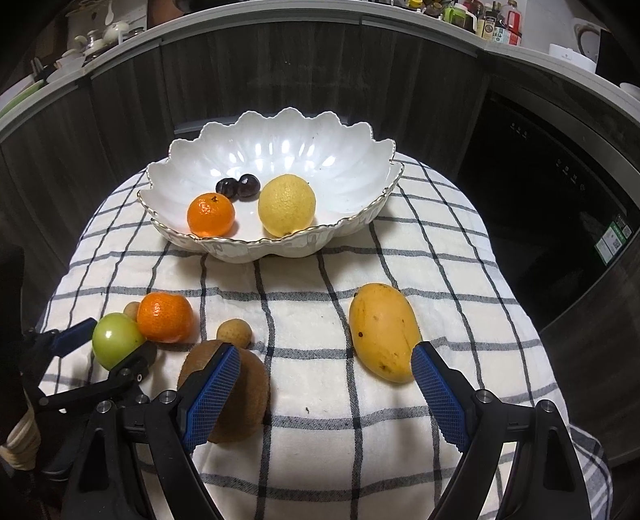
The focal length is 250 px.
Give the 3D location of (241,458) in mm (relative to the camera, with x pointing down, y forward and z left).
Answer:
(128, 120, 52)

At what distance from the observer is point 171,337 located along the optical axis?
0.499 ft

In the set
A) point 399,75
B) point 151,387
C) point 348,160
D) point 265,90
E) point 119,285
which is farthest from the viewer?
point 265,90

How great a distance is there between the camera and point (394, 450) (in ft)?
0.418

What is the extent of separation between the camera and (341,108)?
65.5 centimetres

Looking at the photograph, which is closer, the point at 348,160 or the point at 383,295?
the point at 383,295

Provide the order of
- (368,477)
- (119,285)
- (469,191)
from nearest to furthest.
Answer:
(368,477) → (119,285) → (469,191)

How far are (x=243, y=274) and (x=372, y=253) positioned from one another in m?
0.125

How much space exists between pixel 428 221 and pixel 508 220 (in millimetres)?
417

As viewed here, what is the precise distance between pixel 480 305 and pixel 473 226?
0.127 m

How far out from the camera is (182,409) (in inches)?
2.48

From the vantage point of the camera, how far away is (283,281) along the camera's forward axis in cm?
21.8

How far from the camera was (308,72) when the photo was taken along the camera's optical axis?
56.8 centimetres

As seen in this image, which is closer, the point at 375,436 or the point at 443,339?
the point at 375,436

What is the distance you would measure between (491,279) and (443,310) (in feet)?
0.280

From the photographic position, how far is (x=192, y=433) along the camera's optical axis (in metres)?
0.058

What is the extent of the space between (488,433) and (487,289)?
215mm

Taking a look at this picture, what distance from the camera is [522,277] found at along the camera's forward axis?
1.474 ft

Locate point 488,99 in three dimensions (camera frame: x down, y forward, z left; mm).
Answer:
(-488, 499, -490)

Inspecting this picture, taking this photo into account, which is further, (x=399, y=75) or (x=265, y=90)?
(x=265, y=90)

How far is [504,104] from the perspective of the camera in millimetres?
437

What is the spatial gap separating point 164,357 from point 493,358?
0.279m

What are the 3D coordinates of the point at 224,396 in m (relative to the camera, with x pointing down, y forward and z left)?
(0.057, 0.089, 0.041)
